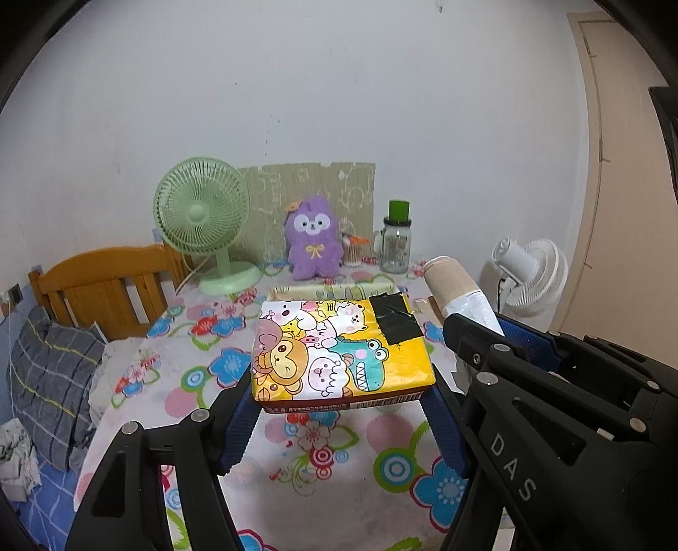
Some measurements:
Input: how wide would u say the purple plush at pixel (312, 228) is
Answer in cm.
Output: Approximately 12.7 cm.
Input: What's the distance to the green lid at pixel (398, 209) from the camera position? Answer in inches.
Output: Looks like 23.7 in.
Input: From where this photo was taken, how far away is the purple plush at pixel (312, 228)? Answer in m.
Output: Around 0.626 m.
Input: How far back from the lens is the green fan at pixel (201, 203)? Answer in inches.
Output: Around 16.9 in.
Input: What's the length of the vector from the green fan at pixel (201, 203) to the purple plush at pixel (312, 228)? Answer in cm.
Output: Best guess: 27.9 cm.
